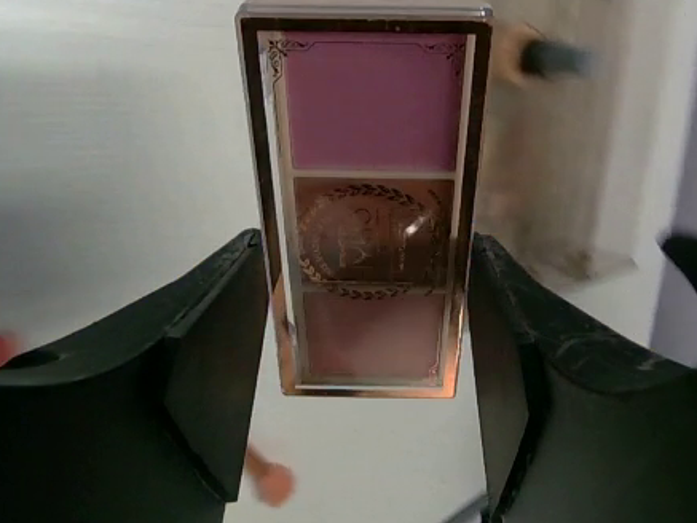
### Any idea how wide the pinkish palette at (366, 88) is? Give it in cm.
4.3

